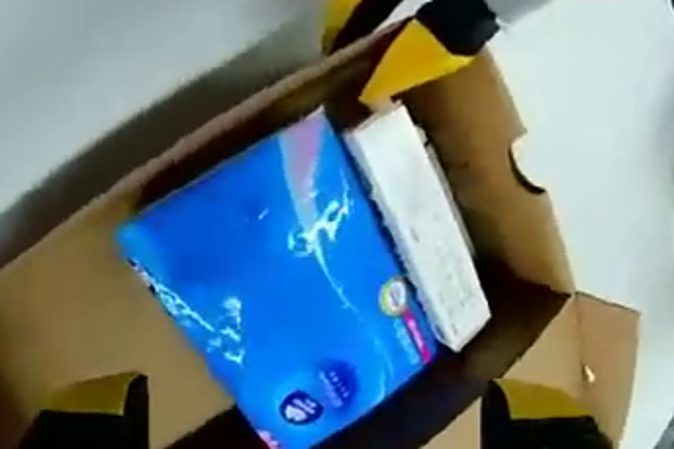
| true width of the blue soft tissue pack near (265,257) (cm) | 9.1 |
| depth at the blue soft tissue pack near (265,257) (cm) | 15.8 |
